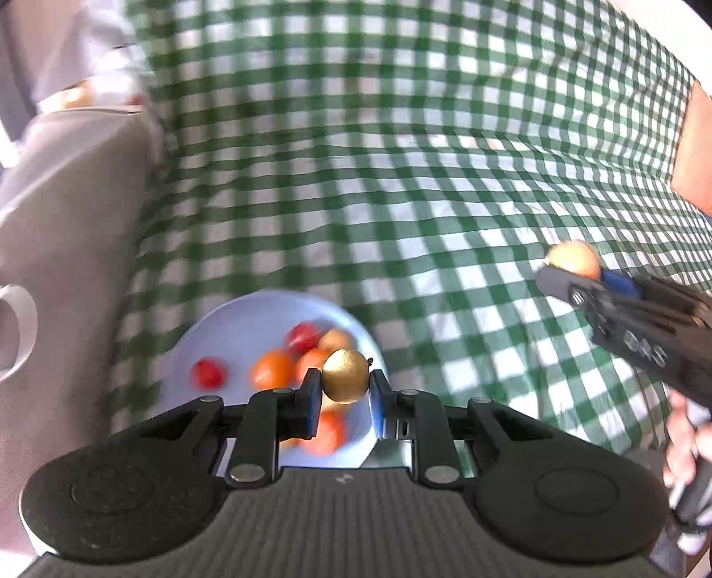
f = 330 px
The spot at [607, 154] appears at a camera distance of 22.0 inches.
The spot at [488, 187] and the spot at [261, 413] sit about 19.6 inches from each other.
The scene depth at the spot at [261, 413] is 3.4 inches.
